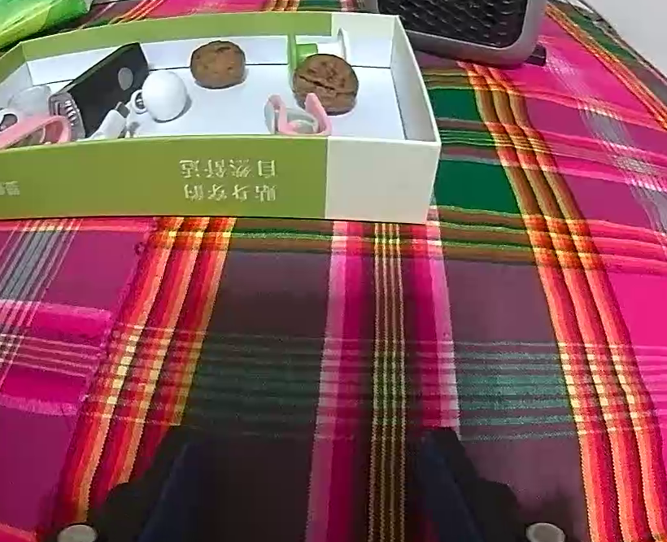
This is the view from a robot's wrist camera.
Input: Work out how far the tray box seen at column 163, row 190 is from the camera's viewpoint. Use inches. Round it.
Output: 7 inches
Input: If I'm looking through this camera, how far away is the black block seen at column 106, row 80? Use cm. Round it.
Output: 23 centimetres
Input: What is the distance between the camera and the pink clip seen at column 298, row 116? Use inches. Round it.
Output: 8 inches
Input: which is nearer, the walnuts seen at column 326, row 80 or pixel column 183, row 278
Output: pixel column 183, row 278
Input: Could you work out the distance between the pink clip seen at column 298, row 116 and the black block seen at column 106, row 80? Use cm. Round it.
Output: 11 centimetres
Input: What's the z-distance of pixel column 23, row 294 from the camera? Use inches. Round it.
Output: 6 inches
